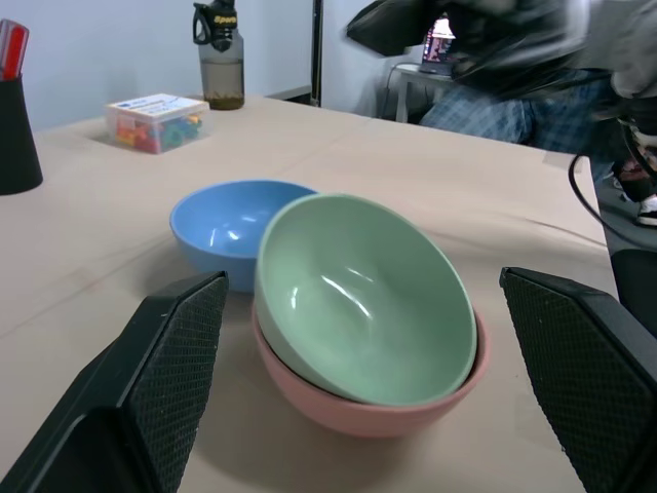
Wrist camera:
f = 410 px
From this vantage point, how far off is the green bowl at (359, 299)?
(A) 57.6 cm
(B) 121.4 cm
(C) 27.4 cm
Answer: (C) 27.4 cm
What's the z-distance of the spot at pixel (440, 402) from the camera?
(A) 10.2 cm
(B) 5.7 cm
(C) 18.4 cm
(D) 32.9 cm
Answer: (C) 18.4 cm
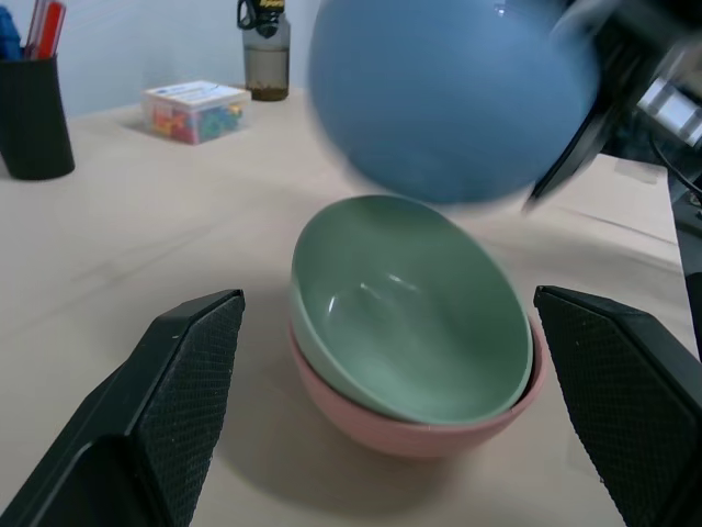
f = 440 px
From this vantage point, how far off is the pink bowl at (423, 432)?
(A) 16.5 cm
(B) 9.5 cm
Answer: (A) 16.5 cm
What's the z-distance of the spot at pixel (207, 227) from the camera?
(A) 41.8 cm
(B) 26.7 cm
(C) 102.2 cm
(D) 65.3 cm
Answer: (A) 41.8 cm
